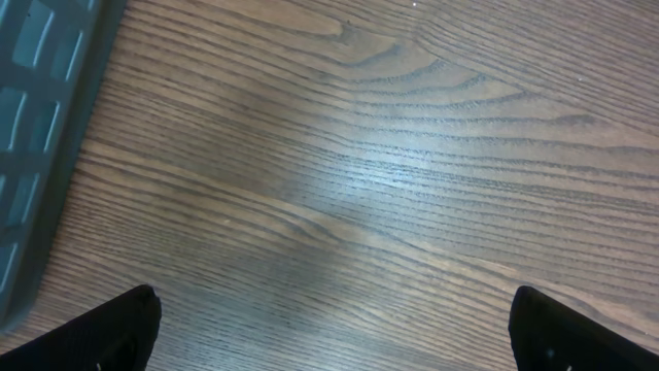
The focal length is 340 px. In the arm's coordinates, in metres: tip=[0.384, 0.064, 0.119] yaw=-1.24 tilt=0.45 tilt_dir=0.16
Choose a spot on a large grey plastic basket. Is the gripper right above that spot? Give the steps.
Large grey plastic basket: at (56, 31)
Where the gripper would land: (314, 234)
Gap right in the image ≈ -0.116 m
Gap up in the image ≈ 0.100 m
Image right, in the arm's axes = (cos(yaw), sin(yaw)) = (cos(-1.24), sin(-1.24)) = (0.325, -0.946)
Image up, in the arm's axes = (-sin(yaw), cos(yaw)) = (0.946, 0.325)
Move = gap right · image right + gap up · image up = -0.116 · (0.325, -0.946) + 0.100 · (0.946, 0.325) = (0.057, 0.142) m
Goal = tip + move = (0.384, 0.064) + (0.057, 0.142) = (0.441, 0.206) m
Distance to move = √(0.057² + 0.142²) = 0.153 m
Lined up (within 0.02 m)? 0.153 ≥ 0.02, so no
